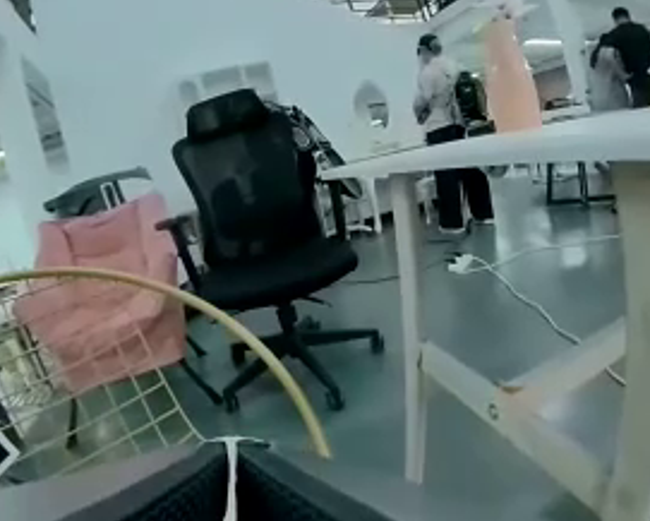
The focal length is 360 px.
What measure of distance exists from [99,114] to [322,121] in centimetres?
216.9

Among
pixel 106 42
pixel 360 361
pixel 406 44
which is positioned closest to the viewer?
pixel 360 361

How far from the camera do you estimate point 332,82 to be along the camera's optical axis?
359.6cm

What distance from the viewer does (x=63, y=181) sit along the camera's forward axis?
3922mm

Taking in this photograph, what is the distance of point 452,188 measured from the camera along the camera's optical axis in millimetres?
2995

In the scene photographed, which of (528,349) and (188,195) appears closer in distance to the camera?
(528,349)

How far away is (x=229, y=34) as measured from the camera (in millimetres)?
3105

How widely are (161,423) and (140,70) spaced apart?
3.081 meters

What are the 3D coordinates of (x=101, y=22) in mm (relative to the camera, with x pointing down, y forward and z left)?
(-2289, 2616, 1987)

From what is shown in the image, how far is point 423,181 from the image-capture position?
3.553 metres

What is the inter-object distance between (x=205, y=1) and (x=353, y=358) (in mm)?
3540

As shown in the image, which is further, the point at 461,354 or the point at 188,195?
the point at 188,195

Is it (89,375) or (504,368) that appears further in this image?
(504,368)

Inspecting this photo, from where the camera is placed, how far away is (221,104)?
140.7cm

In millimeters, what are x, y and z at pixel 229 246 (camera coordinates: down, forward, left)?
(-59, 1437, 387)

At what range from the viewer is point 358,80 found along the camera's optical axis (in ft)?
12.277

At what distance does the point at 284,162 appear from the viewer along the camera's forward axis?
1488mm

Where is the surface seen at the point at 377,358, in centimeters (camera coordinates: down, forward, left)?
(38.3, 142.6, -21.3)

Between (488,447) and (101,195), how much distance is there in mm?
2188

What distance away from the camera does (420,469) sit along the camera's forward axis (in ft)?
2.397

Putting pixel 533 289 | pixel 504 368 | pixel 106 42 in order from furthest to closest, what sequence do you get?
pixel 106 42 > pixel 533 289 > pixel 504 368

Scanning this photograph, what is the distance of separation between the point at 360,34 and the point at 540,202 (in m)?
2.557

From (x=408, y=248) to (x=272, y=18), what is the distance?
3.717m
